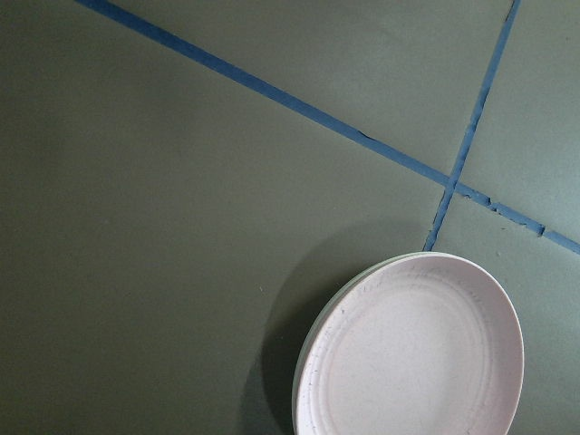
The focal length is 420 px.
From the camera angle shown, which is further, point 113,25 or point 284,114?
point 284,114

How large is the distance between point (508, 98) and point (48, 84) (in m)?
0.391

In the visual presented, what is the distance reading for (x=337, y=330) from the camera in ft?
1.147

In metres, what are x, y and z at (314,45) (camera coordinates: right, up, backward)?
(0.019, 0.139, -0.337)

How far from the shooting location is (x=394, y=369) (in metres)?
0.376

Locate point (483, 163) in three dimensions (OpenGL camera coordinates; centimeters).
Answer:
(18.3, 5.3, -39.9)

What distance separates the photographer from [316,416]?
1.145 feet

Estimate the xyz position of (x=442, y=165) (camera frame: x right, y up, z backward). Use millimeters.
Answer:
(139, 50, -384)

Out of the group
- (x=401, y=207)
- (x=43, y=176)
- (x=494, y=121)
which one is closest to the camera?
(x=43, y=176)

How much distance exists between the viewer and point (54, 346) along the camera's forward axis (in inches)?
11.58

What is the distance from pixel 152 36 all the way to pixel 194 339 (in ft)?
0.737

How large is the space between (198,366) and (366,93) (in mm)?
260

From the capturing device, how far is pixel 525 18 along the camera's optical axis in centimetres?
40.2

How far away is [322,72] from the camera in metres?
0.341

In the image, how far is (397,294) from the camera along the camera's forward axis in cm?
36.8

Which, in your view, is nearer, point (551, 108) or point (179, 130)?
point (179, 130)

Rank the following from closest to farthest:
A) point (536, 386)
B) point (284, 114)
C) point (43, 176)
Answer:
point (43, 176) < point (284, 114) < point (536, 386)

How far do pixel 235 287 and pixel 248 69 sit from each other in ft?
0.554

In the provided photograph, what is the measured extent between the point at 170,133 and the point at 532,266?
37.3 centimetres

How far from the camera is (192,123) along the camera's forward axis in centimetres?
31.1

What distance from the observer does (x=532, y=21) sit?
40.5cm

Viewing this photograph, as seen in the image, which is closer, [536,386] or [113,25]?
[113,25]

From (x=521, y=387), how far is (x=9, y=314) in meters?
0.471
